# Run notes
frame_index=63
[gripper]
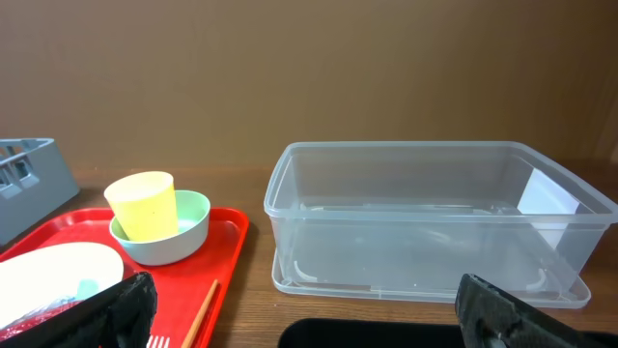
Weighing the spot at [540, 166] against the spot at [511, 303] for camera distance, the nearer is the spot at [511, 303].
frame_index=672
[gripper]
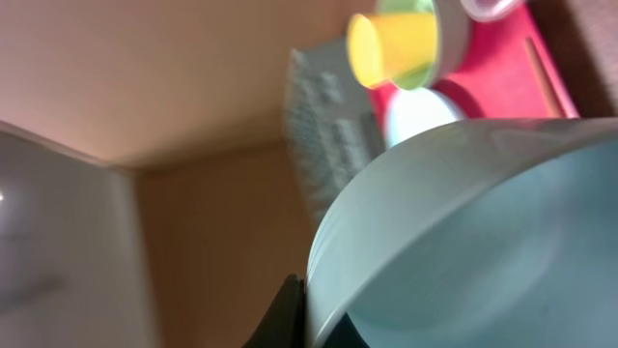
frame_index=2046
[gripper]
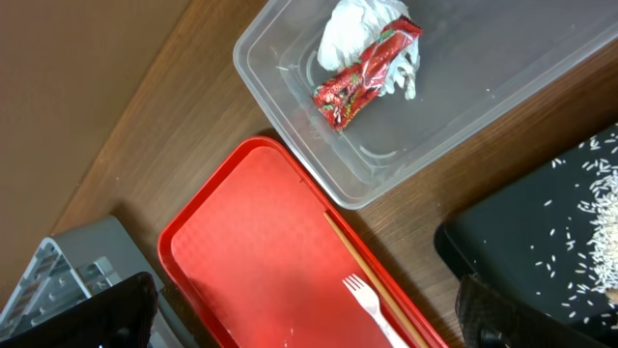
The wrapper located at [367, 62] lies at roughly 28.7 cm from the camera.
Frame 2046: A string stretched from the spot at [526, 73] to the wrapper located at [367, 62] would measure 14.5 cm.
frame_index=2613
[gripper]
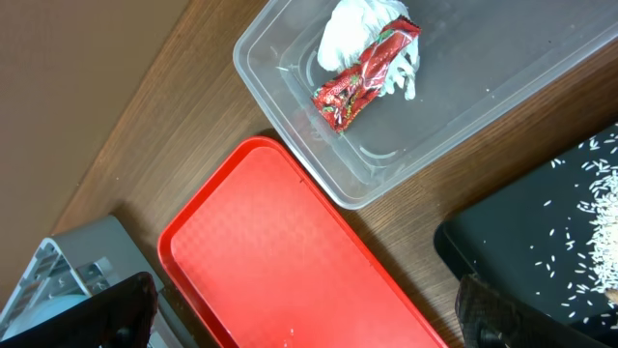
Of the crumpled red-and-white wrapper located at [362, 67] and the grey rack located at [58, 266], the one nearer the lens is the crumpled red-and-white wrapper.
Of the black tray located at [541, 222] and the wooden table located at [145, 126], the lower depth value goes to the black tray.
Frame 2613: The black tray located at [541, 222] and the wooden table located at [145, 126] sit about 52.7 cm from each other.
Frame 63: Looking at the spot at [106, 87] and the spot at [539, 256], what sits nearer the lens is the spot at [539, 256].
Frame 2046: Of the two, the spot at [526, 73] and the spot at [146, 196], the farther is the spot at [146, 196].
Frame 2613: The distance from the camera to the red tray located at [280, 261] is 42.5 cm.
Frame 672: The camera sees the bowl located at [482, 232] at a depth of 11.8 cm.
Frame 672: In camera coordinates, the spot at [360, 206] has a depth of 8.0 cm.
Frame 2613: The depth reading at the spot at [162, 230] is 51.2 cm.
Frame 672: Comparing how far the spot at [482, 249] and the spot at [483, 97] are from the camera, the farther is the spot at [483, 97].
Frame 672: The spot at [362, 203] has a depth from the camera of 8.0 cm.
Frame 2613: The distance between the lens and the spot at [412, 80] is 31.2 cm.
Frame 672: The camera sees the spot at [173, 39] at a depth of 59.9 cm.
